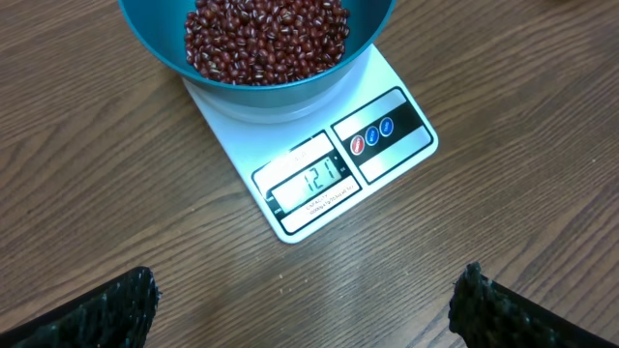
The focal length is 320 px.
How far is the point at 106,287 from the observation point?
77 mm

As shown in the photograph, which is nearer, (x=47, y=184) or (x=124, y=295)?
(x=124, y=295)

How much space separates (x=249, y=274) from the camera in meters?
0.240

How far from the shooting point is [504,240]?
25.2 cm

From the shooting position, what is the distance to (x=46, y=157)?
0.255m

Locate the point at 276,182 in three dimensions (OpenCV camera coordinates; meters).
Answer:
(-0.026, 0.005, 0.238)

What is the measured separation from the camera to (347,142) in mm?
246

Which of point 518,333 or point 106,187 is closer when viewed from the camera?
point 518,333

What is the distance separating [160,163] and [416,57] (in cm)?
24.4

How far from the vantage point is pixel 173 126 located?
26.5 centimetres

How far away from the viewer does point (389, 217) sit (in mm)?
253

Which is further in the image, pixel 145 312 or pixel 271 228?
pixel 271 228

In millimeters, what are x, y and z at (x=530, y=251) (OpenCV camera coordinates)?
(177, 62, 251)

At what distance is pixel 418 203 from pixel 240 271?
0.497 feet

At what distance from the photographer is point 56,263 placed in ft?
0.776

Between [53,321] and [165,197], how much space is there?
0.657 feet

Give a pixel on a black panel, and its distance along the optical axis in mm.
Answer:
(382,128), 250 mm

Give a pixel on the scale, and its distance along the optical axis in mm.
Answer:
(406, 145), 250 mm

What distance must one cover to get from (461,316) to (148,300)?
0.312 ft
